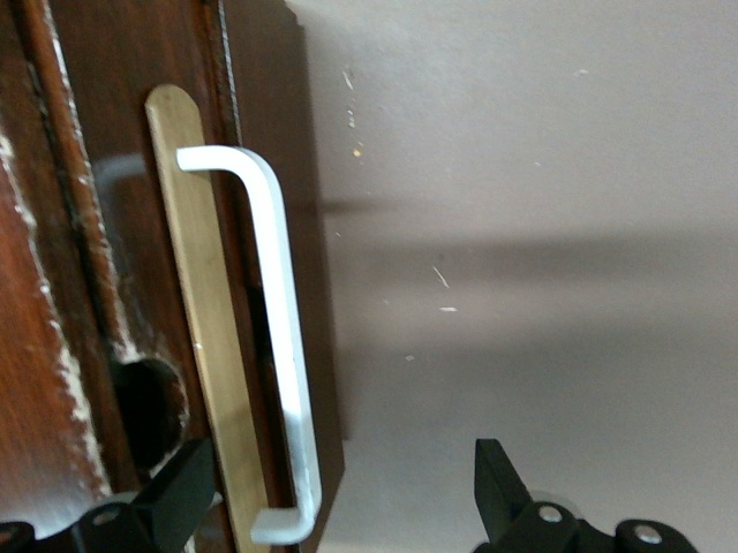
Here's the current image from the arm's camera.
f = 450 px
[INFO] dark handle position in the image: not in the image
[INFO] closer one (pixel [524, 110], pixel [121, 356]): pixel [121, 356]
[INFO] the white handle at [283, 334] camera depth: 16.4 cm
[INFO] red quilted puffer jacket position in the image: not in frame
